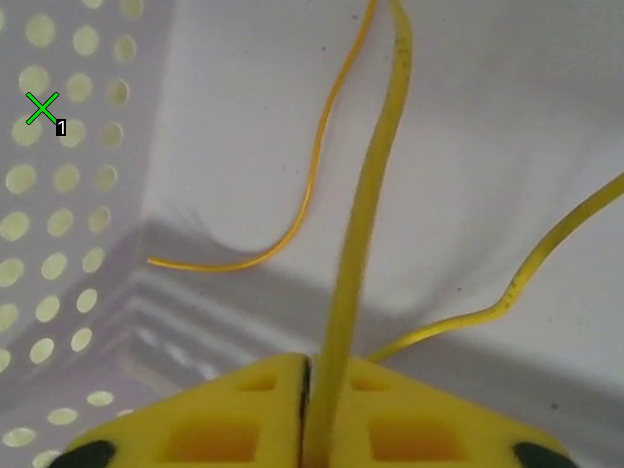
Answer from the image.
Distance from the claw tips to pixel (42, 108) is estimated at one hundred twenty-two millimetres.
